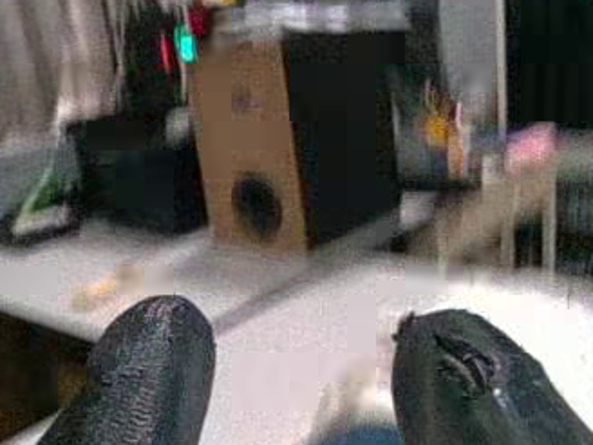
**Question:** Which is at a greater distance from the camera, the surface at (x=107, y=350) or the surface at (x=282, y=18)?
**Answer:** the surface at (x=282, y=18)

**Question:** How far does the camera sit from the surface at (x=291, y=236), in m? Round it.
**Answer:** 1.15 meters

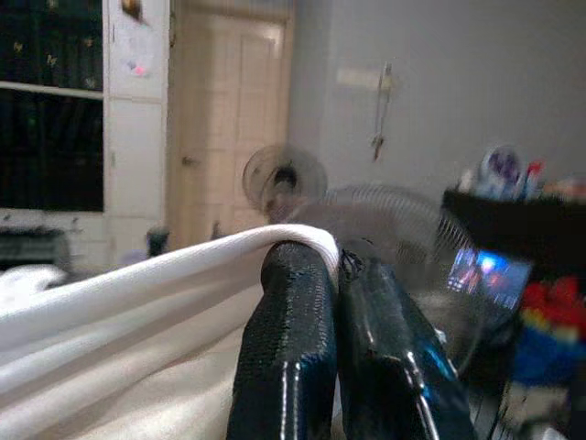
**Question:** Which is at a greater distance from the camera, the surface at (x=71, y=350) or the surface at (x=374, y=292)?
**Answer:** the surface at (x=71, y=350)

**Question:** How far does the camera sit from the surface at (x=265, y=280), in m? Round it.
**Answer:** 0.08 meters

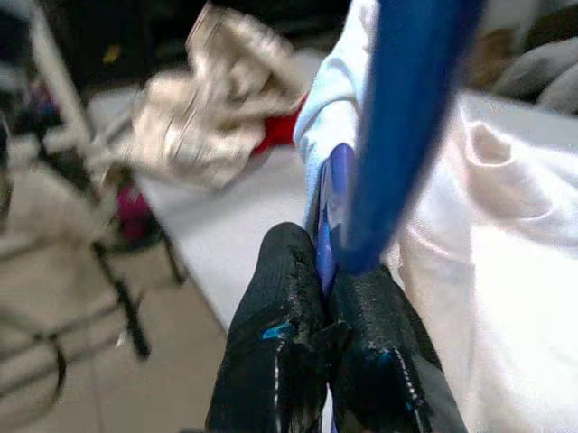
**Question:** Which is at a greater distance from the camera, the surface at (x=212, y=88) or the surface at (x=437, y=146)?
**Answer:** the surface at (x=212, y=88)

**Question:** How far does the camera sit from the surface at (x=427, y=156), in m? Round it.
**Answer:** 0.06 meters

